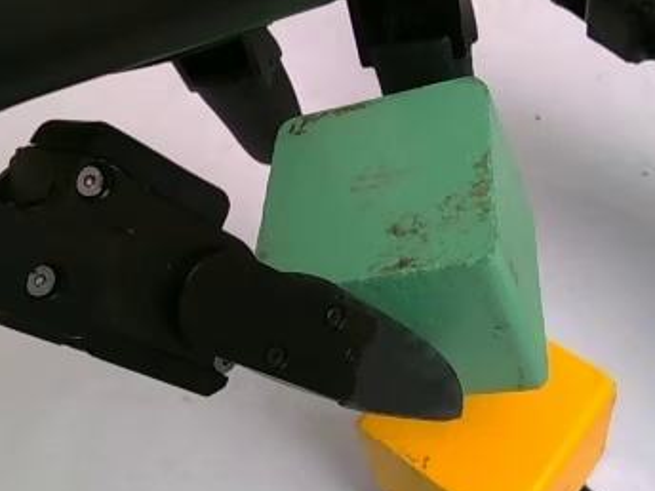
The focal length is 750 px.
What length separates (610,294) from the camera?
281 mm

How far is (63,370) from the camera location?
30.0 cm

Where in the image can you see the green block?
(414, 233)

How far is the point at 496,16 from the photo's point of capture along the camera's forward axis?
35.6 centimetres

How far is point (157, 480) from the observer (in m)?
0.274

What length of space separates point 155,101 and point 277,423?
181mm

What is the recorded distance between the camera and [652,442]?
0.254m

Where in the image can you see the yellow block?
(499, 461)

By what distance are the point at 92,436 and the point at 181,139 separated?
0.143 metres

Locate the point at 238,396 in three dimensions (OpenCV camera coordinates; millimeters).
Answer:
(-33, 56, 285)

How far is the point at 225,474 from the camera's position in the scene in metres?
0.272

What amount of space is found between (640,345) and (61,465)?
0.697 feet

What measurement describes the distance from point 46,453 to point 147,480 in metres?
0.042

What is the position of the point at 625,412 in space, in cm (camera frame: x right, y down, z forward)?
(9.8, 5.4, 26.0)

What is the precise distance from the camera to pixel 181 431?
28.2cm

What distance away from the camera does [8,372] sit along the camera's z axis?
303 millimetres
